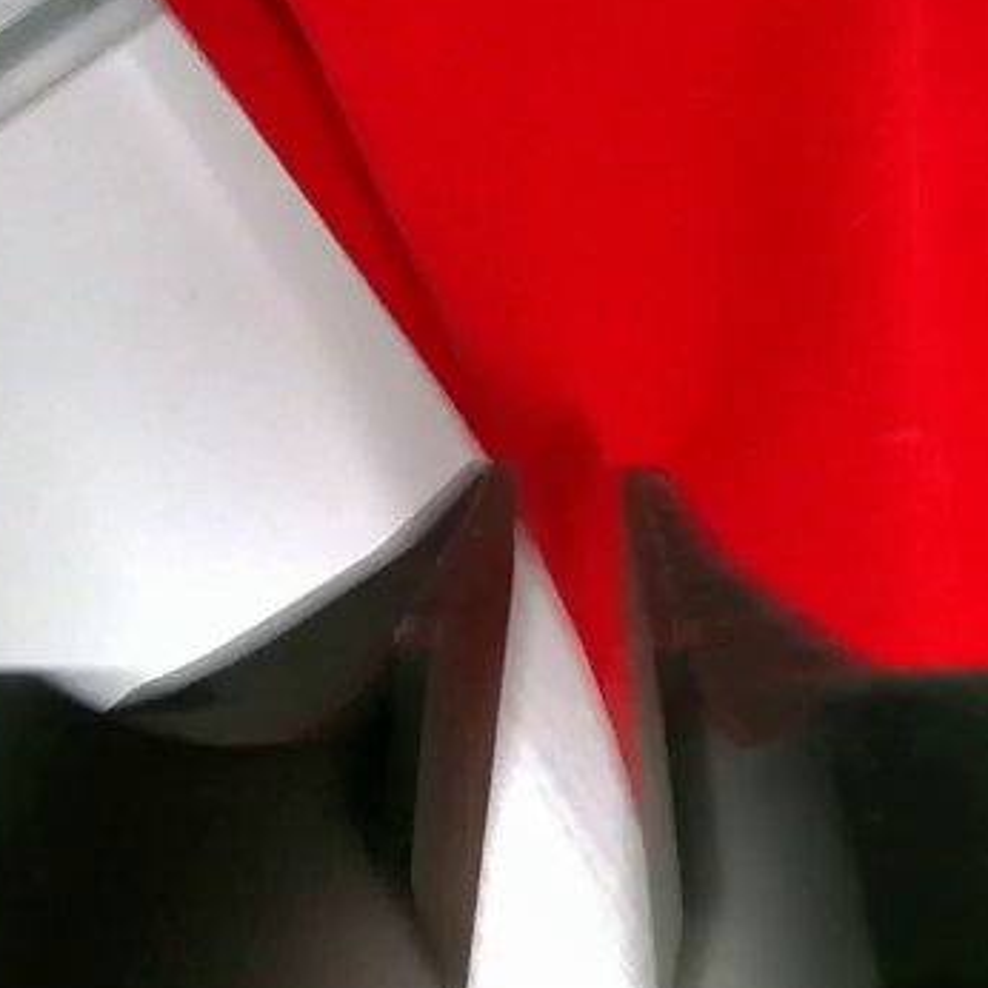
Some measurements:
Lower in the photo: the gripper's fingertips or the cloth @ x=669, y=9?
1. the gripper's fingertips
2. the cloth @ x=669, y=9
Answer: 1. the gripper's fingertips
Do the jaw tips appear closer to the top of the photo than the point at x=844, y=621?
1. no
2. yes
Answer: 2. yes
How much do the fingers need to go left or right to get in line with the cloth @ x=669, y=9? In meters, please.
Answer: right 0.019 m
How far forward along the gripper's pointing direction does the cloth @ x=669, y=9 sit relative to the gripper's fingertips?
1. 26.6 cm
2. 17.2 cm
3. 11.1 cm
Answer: 3. 11.1 cm
